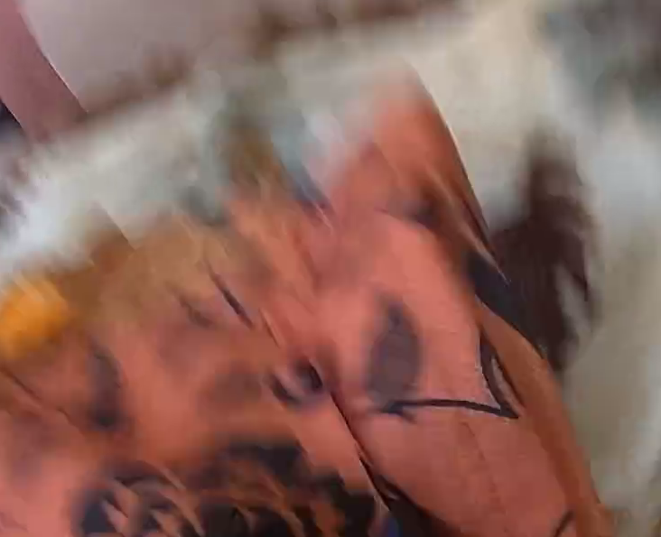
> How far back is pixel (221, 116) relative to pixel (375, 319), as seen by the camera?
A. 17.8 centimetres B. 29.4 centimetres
A. 17.8 centimetres
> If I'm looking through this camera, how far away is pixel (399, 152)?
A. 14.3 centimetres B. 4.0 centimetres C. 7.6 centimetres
A. 14.3 centimetres
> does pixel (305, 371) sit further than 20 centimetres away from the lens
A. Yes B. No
B. No
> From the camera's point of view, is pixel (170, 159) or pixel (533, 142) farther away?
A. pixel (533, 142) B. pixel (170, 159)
B. pixel (170, 159)
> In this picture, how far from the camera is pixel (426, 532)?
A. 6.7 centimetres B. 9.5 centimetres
B. 9.5 centimetres
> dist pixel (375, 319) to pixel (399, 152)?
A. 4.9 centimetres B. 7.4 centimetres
A. 4.9 centimetres
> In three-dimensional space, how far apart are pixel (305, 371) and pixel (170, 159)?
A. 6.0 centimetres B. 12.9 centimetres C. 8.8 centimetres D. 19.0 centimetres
D. 19.0 centimetres
